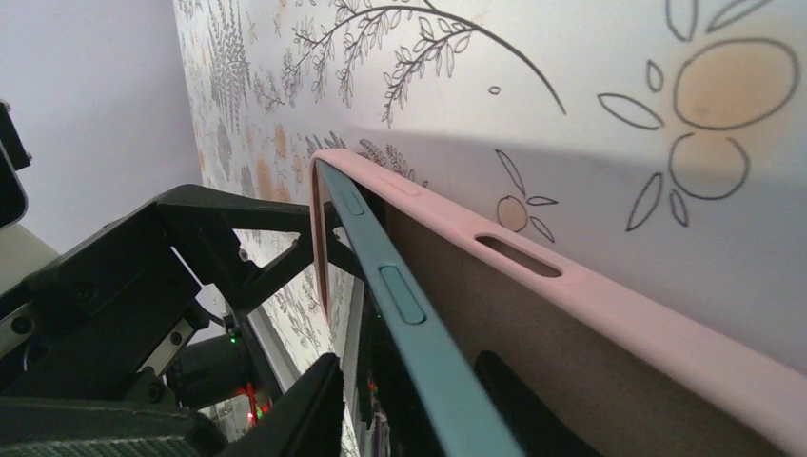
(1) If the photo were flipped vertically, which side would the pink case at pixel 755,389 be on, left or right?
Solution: right
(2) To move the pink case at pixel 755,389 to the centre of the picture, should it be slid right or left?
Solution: left
